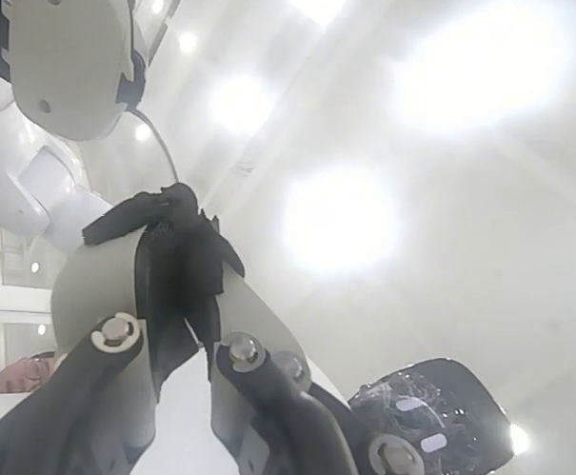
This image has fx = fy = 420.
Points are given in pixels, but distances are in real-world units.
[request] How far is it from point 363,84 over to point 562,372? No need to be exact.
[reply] 3.6 m.
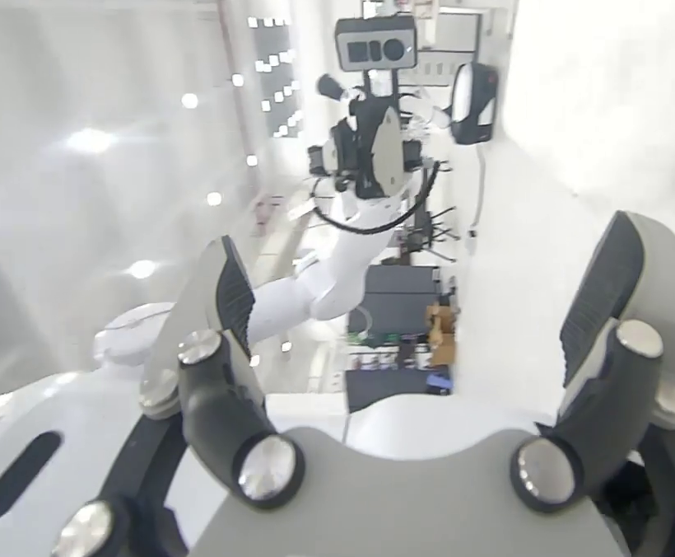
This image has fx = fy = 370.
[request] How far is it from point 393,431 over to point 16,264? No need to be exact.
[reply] 6.0 m.
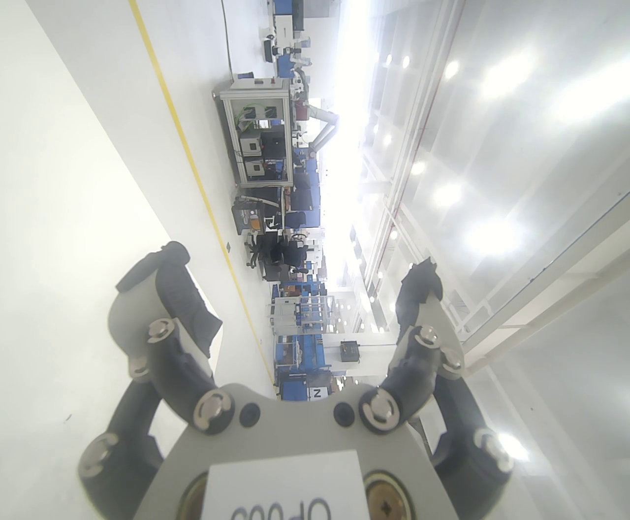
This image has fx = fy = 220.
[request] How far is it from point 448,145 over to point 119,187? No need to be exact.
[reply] 6.0 m.
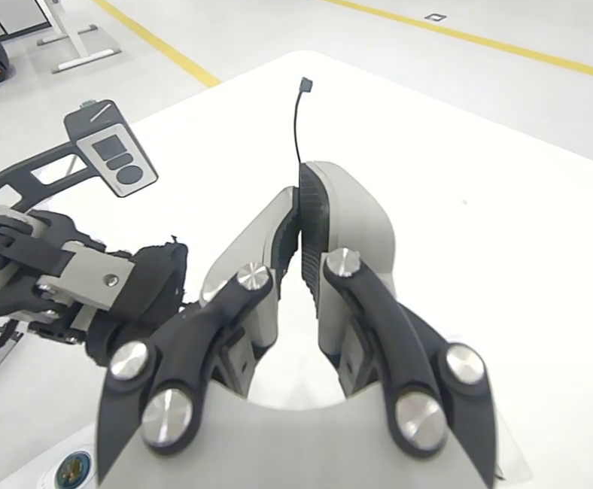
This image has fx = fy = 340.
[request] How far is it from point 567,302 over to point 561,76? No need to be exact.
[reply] 2.0 m.
